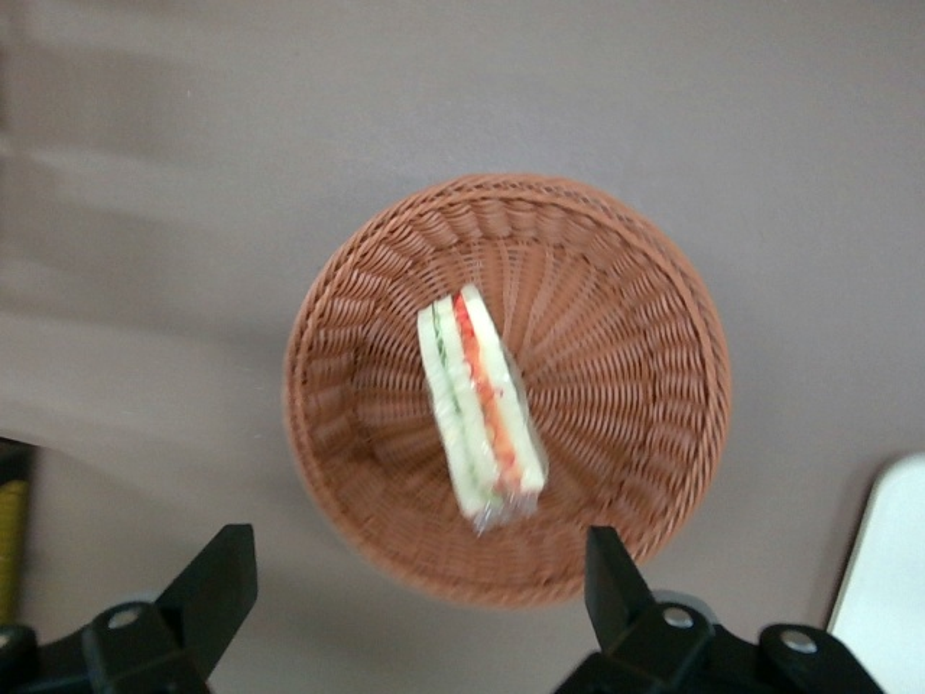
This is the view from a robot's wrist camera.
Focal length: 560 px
Q: Please say which way the basket at (636,310) must be moved horizontally for it to be centred in this photo.
A: left
Q: in the image, relative to the basket at (636,310), is the sandwich left or right?
A: left
Q: Is the basket at (636,310) narrow enough to fit between the fingers when they open to 20 in? Yes or no?
A: yes
